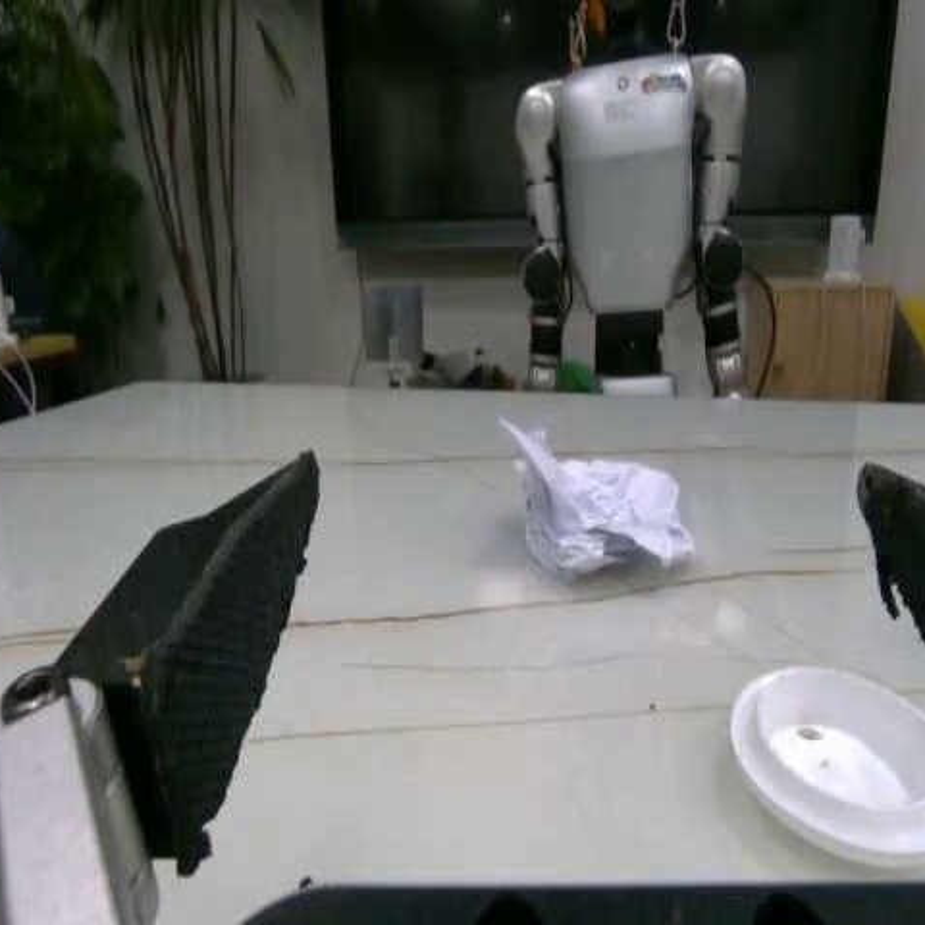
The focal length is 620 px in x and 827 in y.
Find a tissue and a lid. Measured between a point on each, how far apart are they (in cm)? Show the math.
Tissue: at (594, 505), depth ≈ 45.1 cm
Lid: at (848, 758), depth ≈ 28.2 cm
Difference in the image plane ≈ 12.4 cm
Depth difference = 45.1 - 28.2 = 16.9 cm
Straight-line distance = √(difference in the image plane² + depth difference²) = √(12.4² + 16.9²) = 21.0 cm
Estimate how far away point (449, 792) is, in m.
0.271
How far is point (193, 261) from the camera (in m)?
2.499
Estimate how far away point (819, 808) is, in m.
0.246
